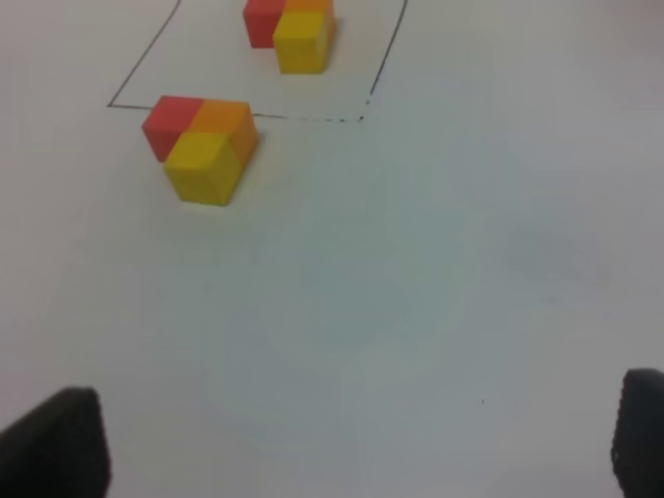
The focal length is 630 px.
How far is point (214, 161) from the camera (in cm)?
47.9
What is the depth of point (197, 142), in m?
0.490
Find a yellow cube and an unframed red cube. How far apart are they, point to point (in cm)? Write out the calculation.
Yellow cube: pixel (301, 35), depth ≈ 56.7 cm
Unframed red cube: pixel (171, 116), depth ≈ 51.4 cm
Gap across the image ≈ 13.2 cm
Depth gap = 56.7 − 51.4 = 5.3 cm
Total distance = √(gap across the image² + depth gap²) = √(13.2² + 5.3²) = 14.2 cm
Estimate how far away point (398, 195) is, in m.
0.489
